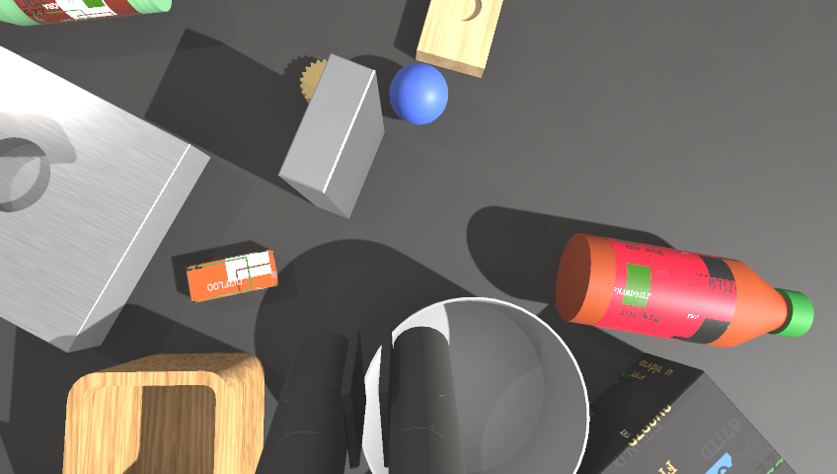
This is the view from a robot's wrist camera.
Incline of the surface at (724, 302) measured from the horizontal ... 4°
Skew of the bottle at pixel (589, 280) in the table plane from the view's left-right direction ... 10°
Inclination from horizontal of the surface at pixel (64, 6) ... 73°
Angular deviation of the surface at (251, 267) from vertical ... 90°
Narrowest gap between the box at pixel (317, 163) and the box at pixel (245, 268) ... 4.3 cm
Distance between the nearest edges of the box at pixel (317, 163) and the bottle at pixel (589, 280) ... 14.5 cm
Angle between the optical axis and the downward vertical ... 6°
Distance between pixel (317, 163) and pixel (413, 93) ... 9.7 cm
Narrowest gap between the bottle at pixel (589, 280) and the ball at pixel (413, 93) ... 12.0 cm
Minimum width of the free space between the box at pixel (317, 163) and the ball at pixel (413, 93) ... 1.1 cm
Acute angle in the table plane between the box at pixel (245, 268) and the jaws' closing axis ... 10°
